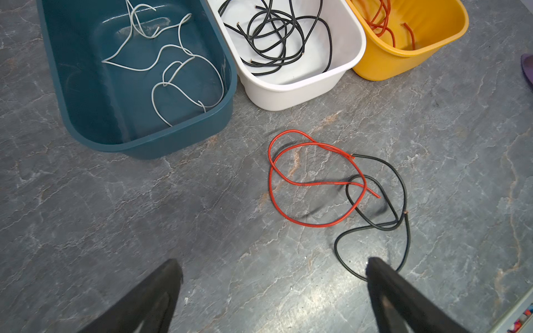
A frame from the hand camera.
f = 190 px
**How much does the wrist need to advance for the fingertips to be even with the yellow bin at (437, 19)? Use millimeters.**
286 millimeters

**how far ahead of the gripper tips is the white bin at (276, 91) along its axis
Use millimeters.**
151 millimeters

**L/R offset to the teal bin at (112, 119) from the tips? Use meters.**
Left by 0.19 meters

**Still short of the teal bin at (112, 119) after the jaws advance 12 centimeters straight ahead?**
Yep

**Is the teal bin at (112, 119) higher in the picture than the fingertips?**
Yep

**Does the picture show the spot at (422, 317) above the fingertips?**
Nope

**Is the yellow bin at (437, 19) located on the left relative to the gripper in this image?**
Nope

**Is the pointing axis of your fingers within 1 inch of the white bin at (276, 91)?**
Nope

